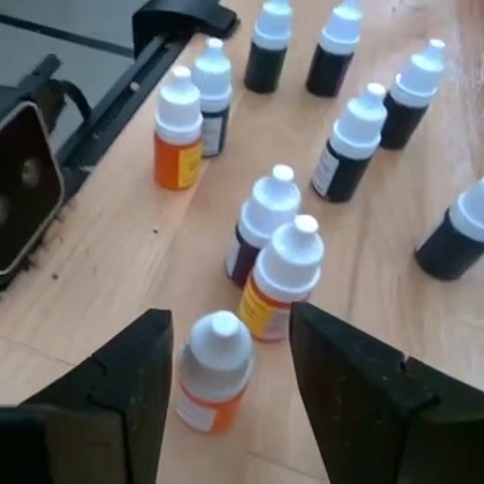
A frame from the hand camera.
Operator: If every pixel's x is replaced by the image width minus x, which side of the orange-filled bottle at (178, 114) does the round white cap at (270, 209) land on, left or right?
Robot: Left.
Operator: Would shifting the orange-filled bottle at (178, 114) a little to the left in the picture bring it closer to the round white cap at (270, 209) there?
Robot: No.
